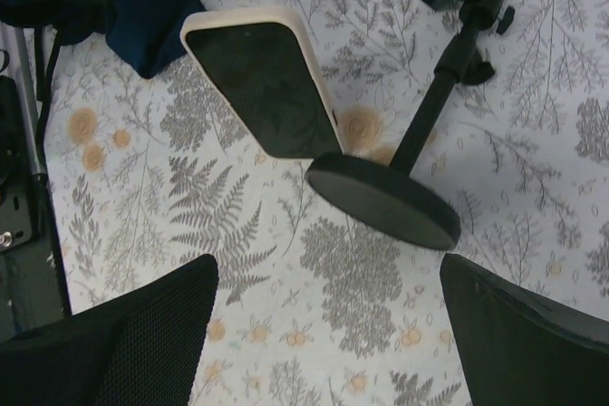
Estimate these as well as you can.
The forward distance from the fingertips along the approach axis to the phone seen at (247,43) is 139 mm.
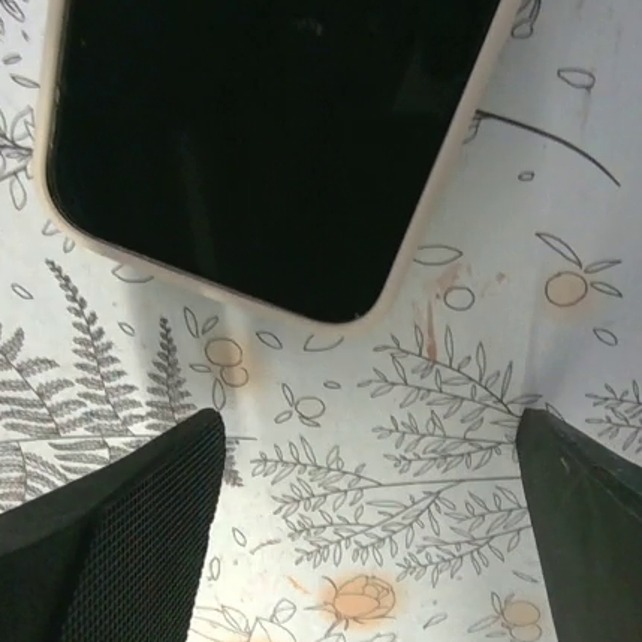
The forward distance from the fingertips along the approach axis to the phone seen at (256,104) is 28 mm.
